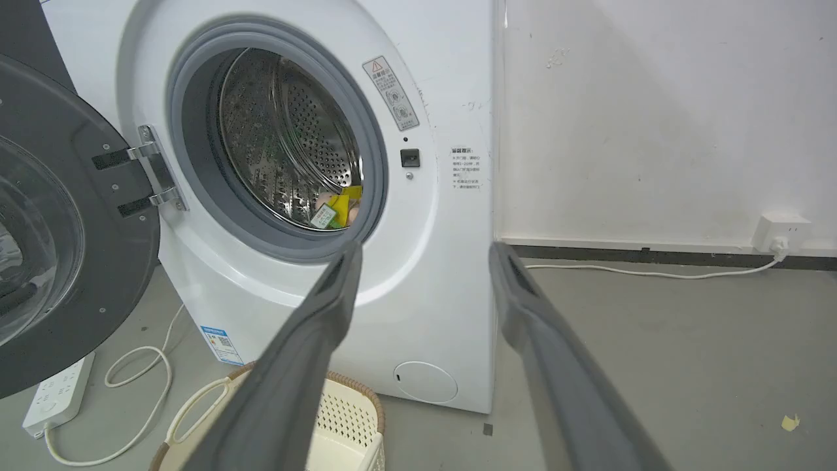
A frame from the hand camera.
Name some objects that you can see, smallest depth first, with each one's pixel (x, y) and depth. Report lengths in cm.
white washing machine: [328, 69]; 35.4 cm
beige laundry basket: [348, 434]; 54.7 cm
yellow cloth: [341, 203]; 64.4 cm

